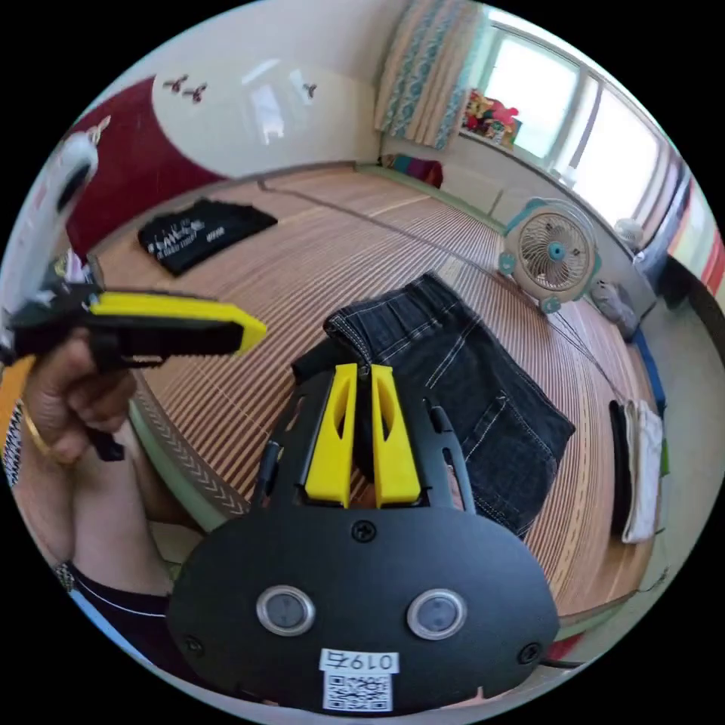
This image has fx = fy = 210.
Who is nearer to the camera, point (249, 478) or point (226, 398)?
point (249, 478)
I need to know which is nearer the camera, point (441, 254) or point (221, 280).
point (221, 280)
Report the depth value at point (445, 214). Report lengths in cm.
about 82.2 centimeters
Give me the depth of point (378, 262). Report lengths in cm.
about 44.3 centimeters
